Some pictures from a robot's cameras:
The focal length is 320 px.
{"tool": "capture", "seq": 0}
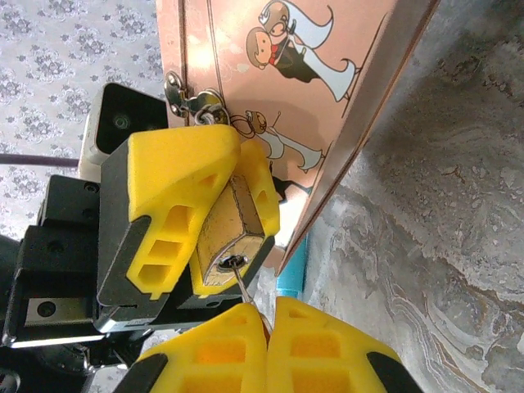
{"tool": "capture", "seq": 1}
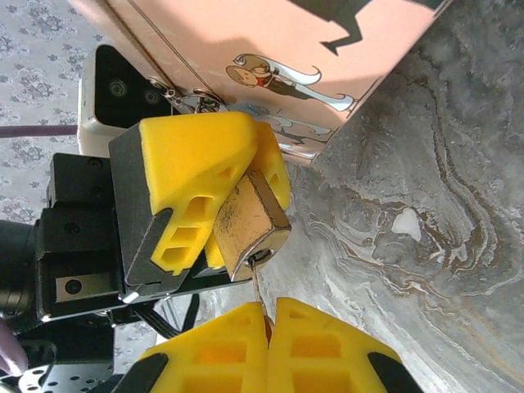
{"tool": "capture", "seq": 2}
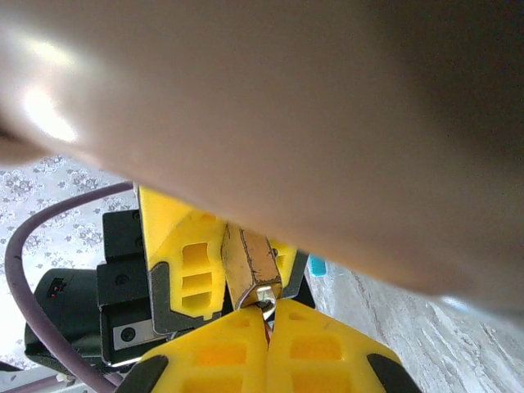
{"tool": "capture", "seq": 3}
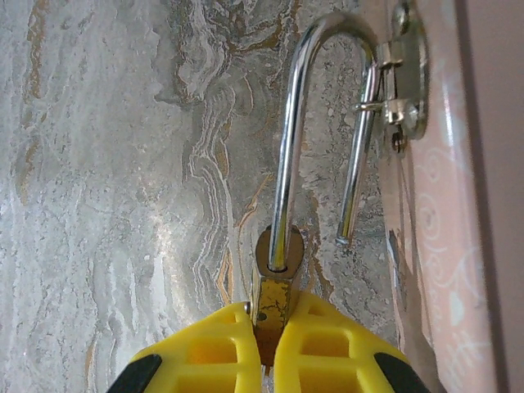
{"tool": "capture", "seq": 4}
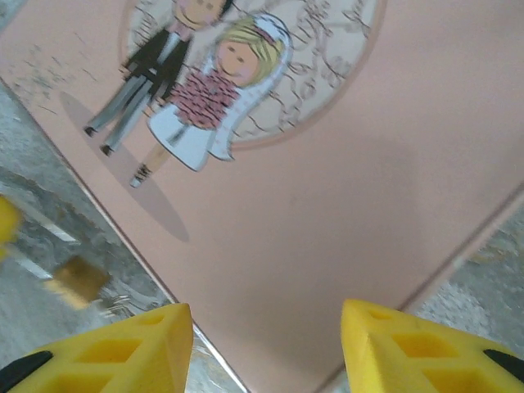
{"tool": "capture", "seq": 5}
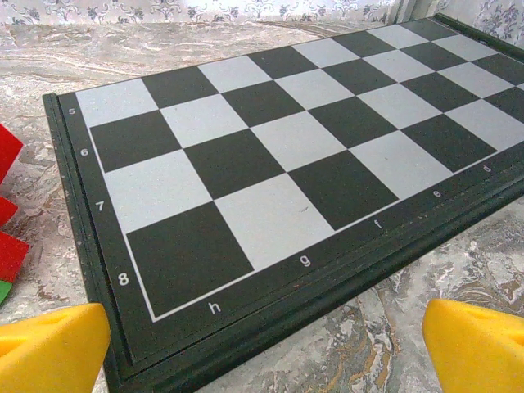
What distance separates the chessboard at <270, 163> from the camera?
0.163 m.

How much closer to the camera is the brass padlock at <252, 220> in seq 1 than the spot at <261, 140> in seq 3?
0.035 m.

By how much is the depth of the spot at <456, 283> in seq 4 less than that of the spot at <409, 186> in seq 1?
0.026 m.

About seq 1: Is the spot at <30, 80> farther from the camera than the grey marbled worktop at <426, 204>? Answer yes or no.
Yes.

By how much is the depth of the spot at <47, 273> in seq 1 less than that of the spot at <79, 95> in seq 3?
0.028 m.

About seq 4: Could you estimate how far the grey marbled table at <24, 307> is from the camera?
0.252 m.

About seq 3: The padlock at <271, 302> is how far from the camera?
0.075 m.

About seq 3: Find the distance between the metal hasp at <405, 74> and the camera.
0.060 m.

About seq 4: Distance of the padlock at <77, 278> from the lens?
0.175 m.

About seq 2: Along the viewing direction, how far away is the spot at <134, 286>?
0.146 m.

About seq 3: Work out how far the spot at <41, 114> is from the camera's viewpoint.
0.159 m.

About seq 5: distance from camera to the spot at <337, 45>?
0.260 m.

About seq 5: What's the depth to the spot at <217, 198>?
0.147 m.

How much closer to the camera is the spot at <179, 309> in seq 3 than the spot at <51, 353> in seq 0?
0.041 m.

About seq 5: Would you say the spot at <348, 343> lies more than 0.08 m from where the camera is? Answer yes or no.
Yes.

